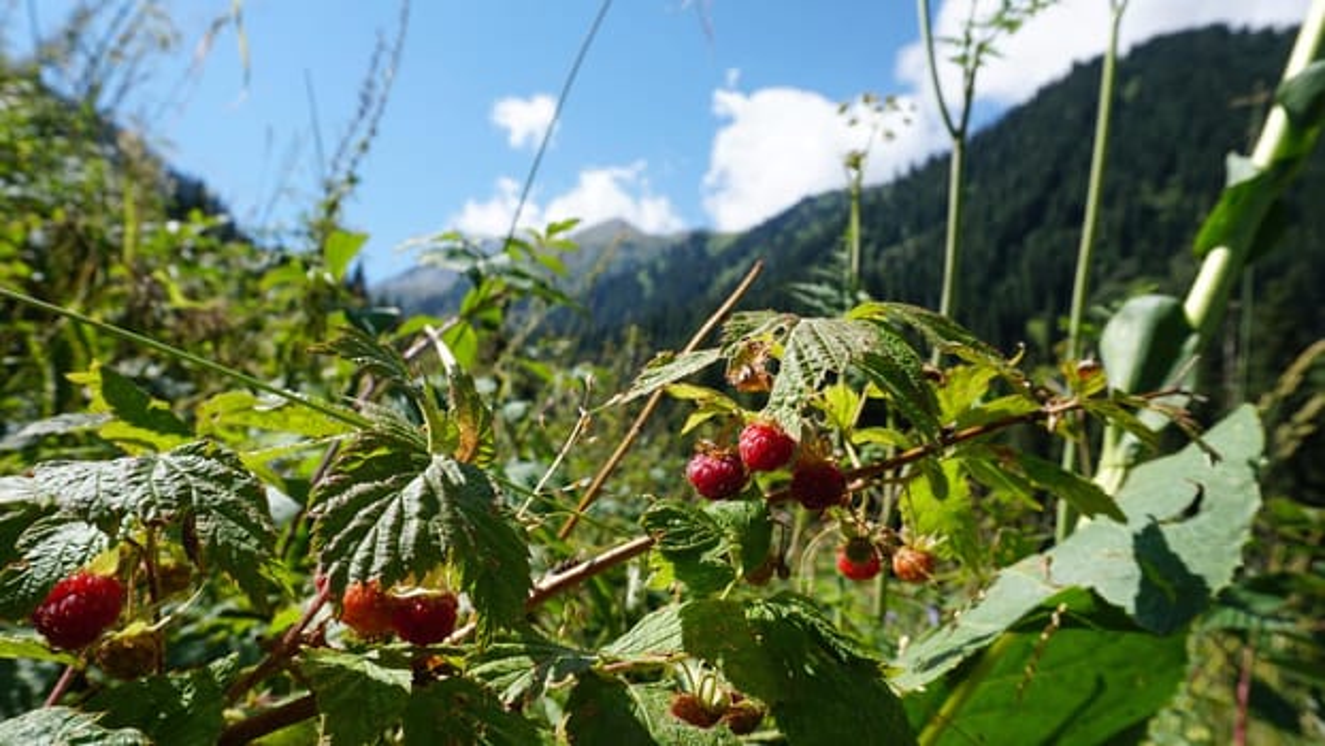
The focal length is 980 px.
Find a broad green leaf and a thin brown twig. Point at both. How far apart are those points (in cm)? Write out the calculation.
Broad green leaf: pixel (1127, 557), depth ≈ 28.2 cm
Thin brown twig: pixel (652, 406), depth ≈ 22.2 cm
Difference in the image plane ≈ 14.4 cm
Depth difference = 28.2 - 22.2 = 6.0 cm
Straight-line distance = sqrt(difference in the image plane^2 + depth difference^2) = sqrt(14.4^2 + 6.0^2) = 15.6 cm
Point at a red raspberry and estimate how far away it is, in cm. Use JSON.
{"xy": [79, 610], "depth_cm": 16.7}
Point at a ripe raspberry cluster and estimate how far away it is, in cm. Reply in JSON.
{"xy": [765, 457], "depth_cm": 18.8}
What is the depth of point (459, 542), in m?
0.15
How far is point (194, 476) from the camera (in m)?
0.16
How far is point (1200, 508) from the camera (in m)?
0.30
